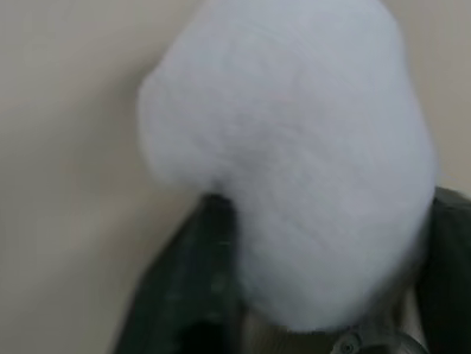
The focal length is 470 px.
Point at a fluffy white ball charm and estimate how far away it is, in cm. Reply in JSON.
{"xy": [290, 137], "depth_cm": 7.3}
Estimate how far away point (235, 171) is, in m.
0.08
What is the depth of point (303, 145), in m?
0.07
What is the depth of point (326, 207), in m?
0.07
